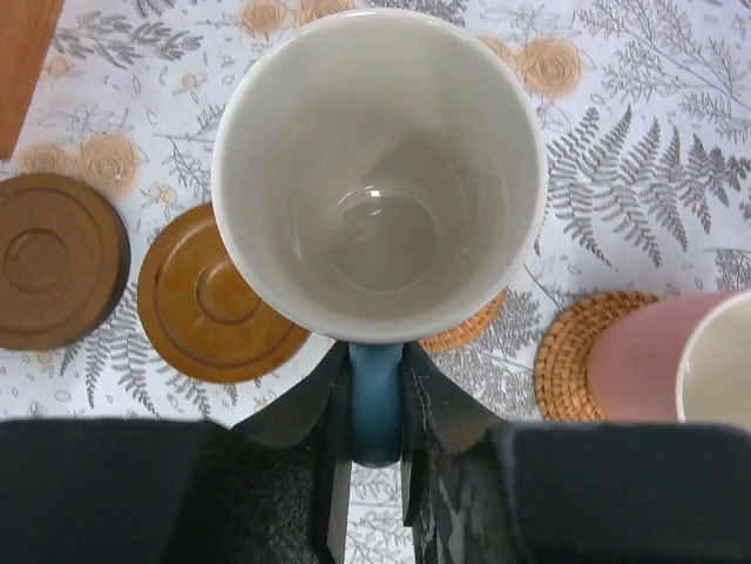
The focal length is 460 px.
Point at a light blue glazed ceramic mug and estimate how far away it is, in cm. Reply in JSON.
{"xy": [379, 170], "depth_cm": 15.9}
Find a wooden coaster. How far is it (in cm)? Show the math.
Position in the image: (209, 326)
Edge pixels: (155, 241), (258, 375)
Apparent span = √((258 − 155)² + (375 − 241)²) = 169 px
True span ≈ 10.2 cm
Distance = focal length × true span / apparent span = 460 × 10.2 / 169 = 27.8 cm
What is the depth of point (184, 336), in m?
0.269
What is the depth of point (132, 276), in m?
0.283
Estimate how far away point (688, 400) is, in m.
0.249
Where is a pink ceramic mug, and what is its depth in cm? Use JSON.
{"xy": [671, 361], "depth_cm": 16.6}
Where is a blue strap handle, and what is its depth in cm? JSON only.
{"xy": [377, 376], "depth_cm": 11.8}
